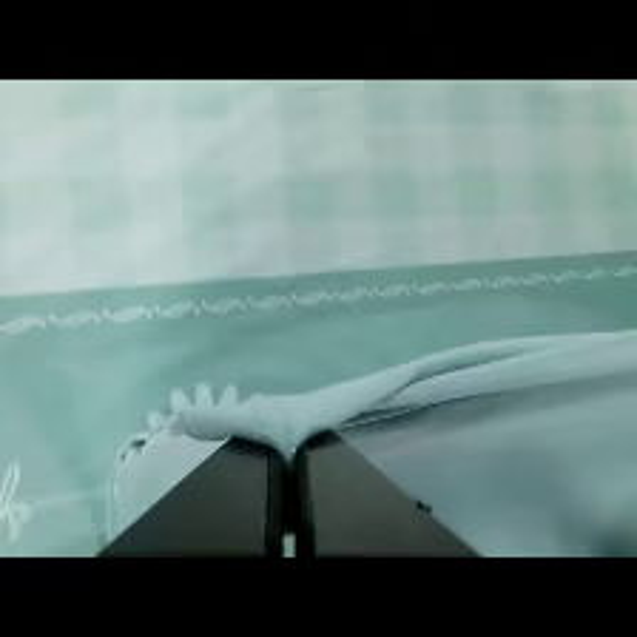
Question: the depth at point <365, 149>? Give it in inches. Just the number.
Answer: 21.6

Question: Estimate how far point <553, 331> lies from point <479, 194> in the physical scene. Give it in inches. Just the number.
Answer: 5.4

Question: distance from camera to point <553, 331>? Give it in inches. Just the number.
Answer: 23.5

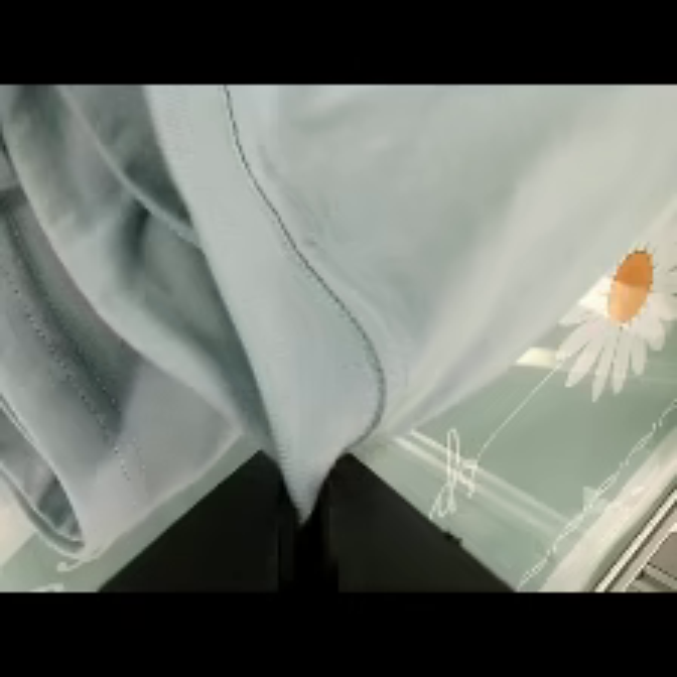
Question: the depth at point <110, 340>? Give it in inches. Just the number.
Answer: 8.1

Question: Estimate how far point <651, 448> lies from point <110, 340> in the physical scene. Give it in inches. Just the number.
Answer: 14.5

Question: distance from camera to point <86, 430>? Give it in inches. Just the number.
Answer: 8.2

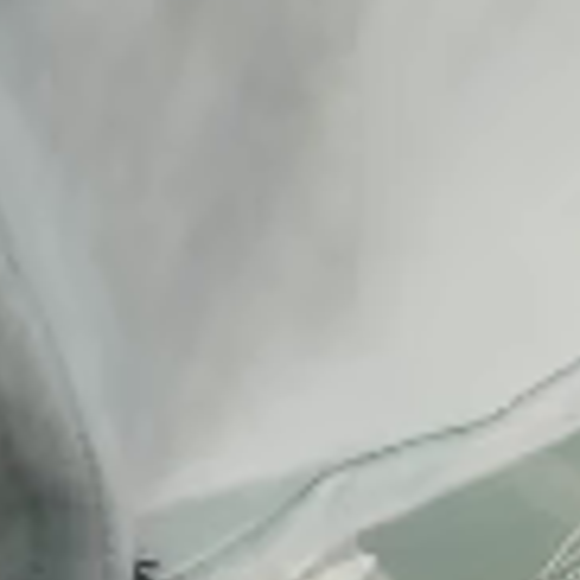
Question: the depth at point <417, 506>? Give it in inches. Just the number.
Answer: 9.1

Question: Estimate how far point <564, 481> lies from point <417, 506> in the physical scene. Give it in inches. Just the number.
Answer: 1.4

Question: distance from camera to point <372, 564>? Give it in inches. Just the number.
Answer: 9.3

